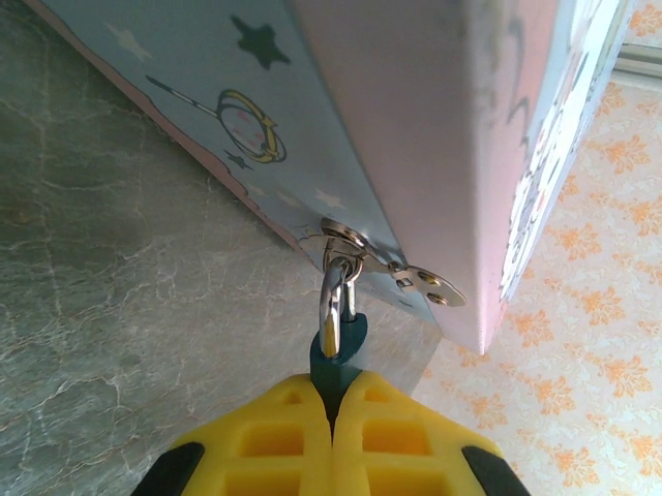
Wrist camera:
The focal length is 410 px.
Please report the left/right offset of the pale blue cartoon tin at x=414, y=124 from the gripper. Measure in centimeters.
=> 1.0 cm to the right.
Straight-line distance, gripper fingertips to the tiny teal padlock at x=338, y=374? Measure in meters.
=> Roughly 0.015 m.
